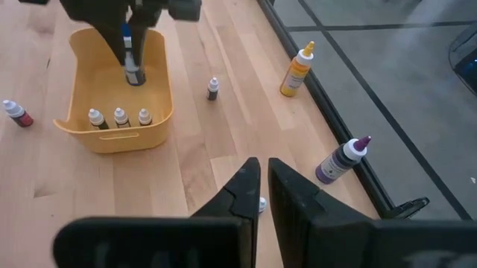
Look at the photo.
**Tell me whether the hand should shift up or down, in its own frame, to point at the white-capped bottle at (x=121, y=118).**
down

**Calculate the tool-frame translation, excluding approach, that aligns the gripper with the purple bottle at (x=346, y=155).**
right: 14.1cm and down: 9.0cm

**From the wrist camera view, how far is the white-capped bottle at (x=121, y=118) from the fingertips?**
30.5cm

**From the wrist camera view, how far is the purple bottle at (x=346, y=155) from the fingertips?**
26.5cm

